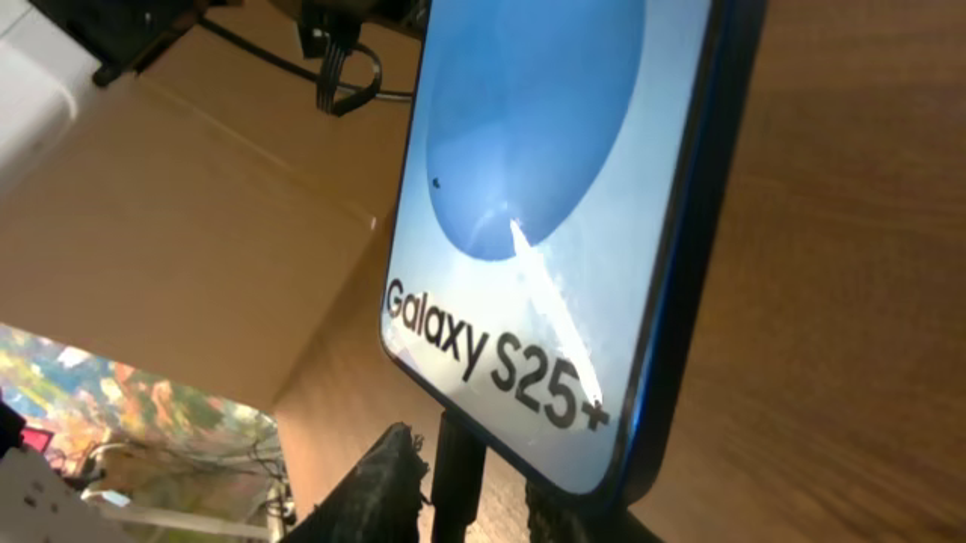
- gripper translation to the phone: right 1 centimeter; up 7 centimeters; forward 0 centimeters
